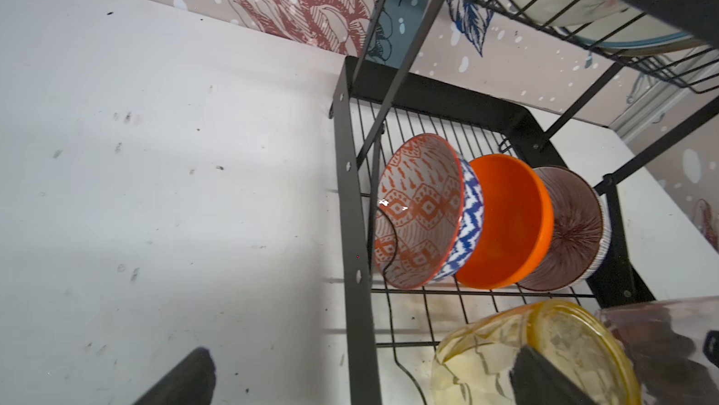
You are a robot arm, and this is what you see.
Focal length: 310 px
- TCP to the dish rack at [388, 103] along tool axis (centimetres): 15.1
- TCP to the orange bowl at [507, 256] along tool axis (centimetres): 13.9
- gripper line-up move for the dish rack (centimetres; count right and down as positive): (2.2, -3.9)
- the orange bowl side relative to gripper (left/right): right
